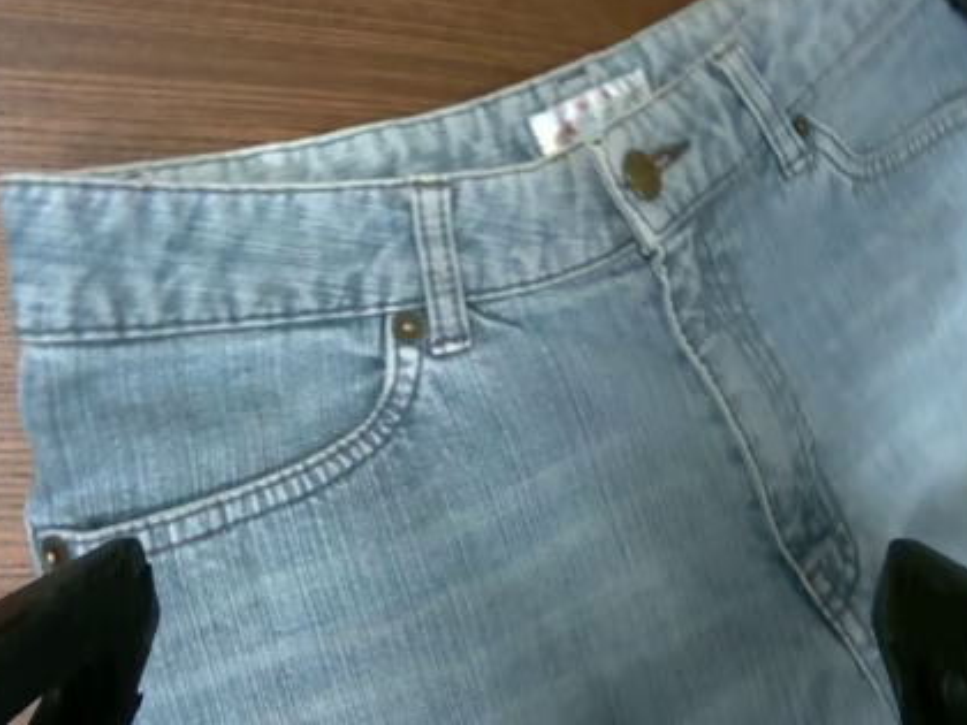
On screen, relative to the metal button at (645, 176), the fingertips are lower.
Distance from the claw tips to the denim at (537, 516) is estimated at 14.7 centimetres.
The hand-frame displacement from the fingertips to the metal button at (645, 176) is 4.4 centimetres right, 0.1 centimetres up and 18.3 centimetres forward.
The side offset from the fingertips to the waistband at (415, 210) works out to 3.2 centimetres left.
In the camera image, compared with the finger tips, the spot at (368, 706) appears lower.
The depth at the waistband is 23.3 centimetres.
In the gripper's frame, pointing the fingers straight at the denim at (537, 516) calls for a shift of 0.6 centimetres right and 9.2 centimetres down.
